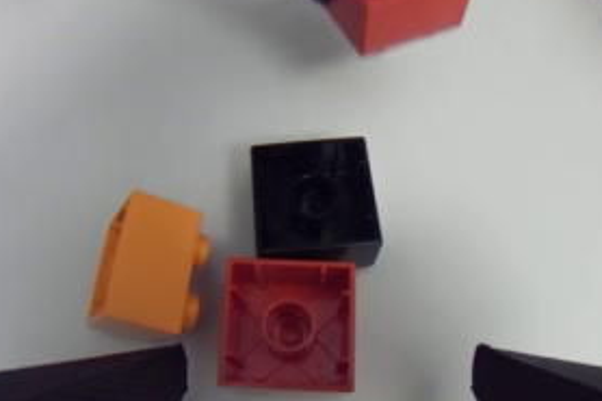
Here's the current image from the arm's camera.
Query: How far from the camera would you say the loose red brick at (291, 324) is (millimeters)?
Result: 119mm
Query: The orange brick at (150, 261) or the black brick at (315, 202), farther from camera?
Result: The black brick
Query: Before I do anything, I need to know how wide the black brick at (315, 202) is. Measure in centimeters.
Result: 3.2cm
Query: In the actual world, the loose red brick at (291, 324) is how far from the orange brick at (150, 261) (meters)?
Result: 0.037m
